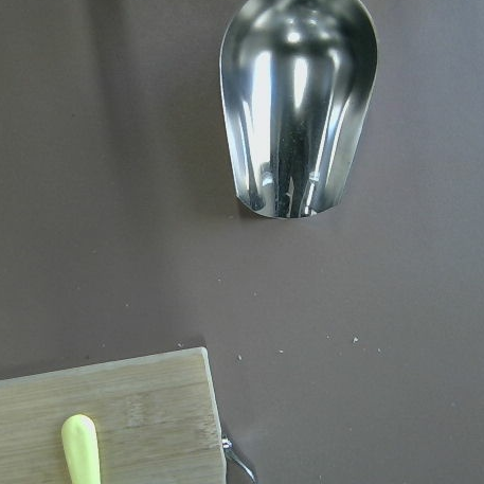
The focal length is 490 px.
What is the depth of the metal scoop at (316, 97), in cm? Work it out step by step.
Real size ≈ 9.2 cm
Opposite edges: (222, 97), (370, 97)
Size in the image = 370 − 222 = 148 px
Distance from the camera = focal length × real size / size in the image = 490 × 9.2 / 148 = 30.5 cm
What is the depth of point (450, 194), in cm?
33.6
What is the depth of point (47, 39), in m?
0.34
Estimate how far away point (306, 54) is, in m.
0.31
